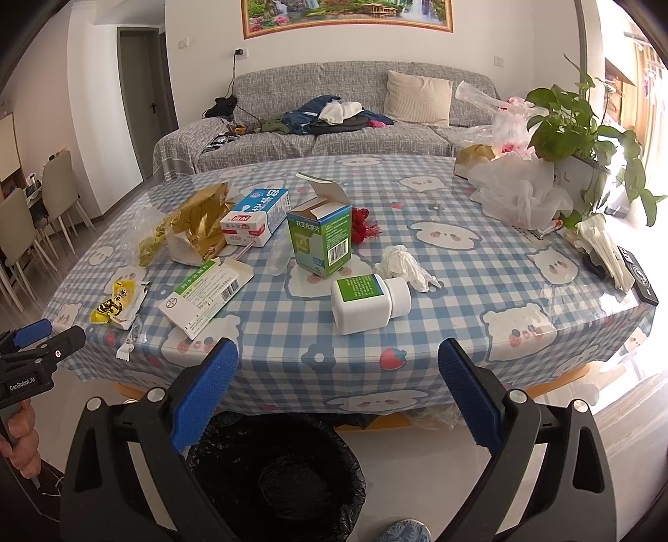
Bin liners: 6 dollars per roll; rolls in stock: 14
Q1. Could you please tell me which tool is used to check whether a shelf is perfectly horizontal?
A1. A spirit level

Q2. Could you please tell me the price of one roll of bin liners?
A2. 6 dollars

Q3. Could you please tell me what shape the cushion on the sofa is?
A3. Roughly square

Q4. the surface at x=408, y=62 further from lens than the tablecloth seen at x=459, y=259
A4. yes

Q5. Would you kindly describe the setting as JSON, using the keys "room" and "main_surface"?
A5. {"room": "living room", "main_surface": "table with a cloth"}

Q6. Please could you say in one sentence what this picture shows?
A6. A gripper's two jaws are in front of a table covered with a blue and white checked cloth, which holds boxes, a white bottle, wrappers and a leafy plant, with a grey sofa behind it.

